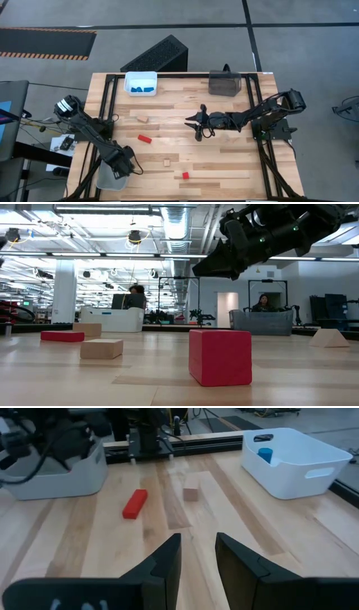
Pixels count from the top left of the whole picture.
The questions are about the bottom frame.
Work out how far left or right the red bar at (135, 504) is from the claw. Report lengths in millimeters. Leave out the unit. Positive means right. -102
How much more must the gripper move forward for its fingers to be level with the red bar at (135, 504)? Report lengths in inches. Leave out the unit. 9.0
